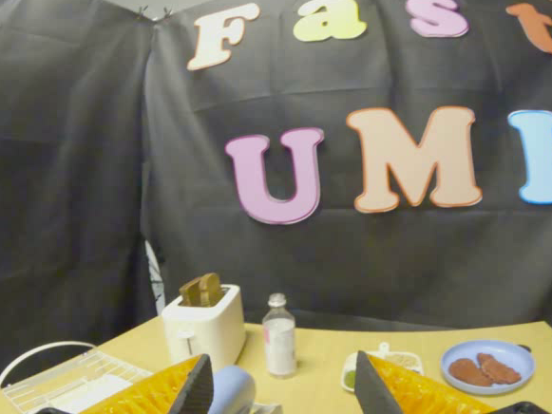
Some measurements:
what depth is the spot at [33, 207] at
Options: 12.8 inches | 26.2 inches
26.2 inches
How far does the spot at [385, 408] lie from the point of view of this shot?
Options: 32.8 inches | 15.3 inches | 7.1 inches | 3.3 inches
3.3 inches
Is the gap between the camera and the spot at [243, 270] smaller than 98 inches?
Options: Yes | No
Yes
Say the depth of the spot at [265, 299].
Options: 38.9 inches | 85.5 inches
38.9 inches
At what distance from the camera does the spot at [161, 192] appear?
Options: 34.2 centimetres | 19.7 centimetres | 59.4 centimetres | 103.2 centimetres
103.2 centimetres
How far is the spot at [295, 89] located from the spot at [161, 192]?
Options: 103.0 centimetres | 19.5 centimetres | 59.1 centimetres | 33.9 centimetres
59.1 centimetres
